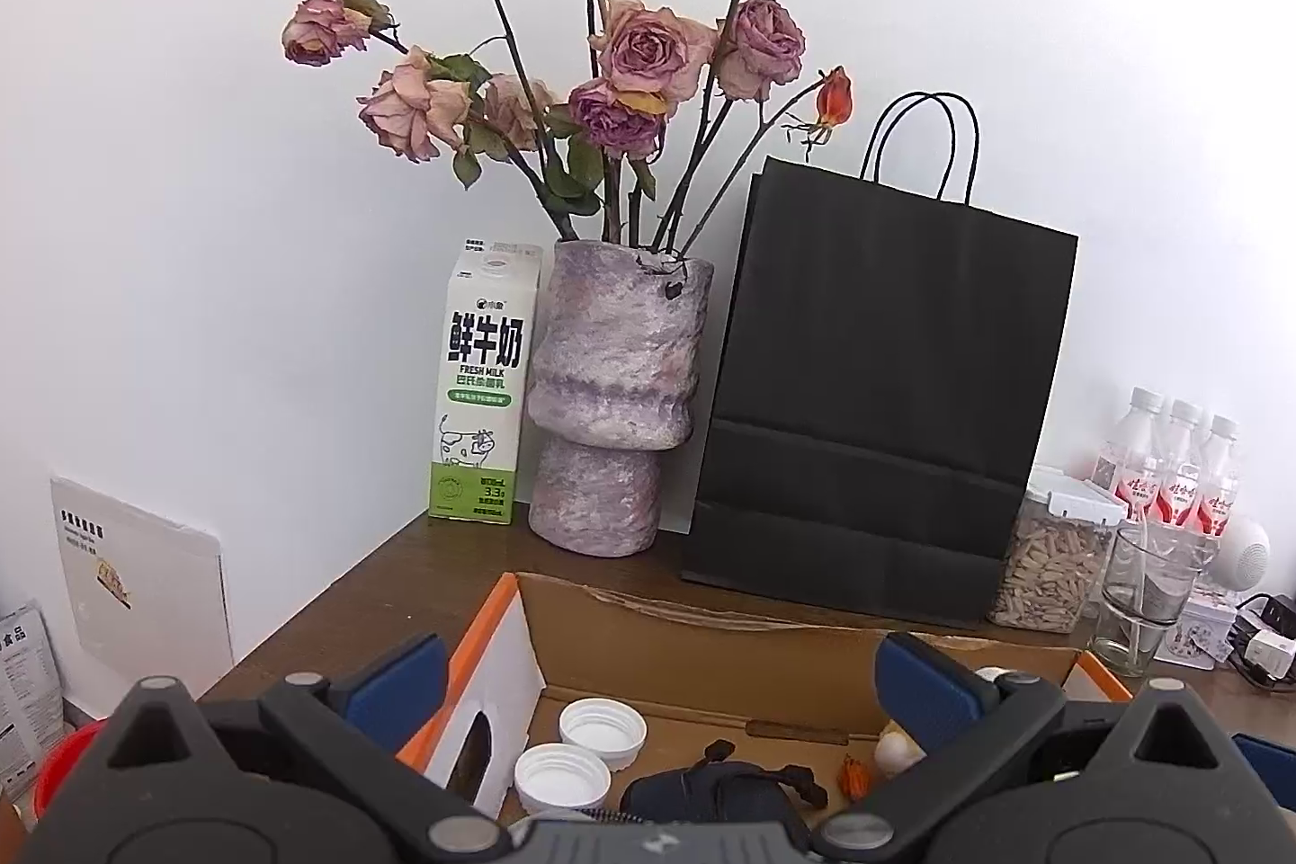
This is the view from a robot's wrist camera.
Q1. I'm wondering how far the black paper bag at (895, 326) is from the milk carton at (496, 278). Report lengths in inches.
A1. 12.2 inches.

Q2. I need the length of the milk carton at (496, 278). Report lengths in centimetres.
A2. 23.2 centimetres.

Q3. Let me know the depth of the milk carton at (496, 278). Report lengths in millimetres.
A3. 506 millimetres.

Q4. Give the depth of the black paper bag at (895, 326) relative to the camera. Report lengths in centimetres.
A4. 46.8 centimetres.

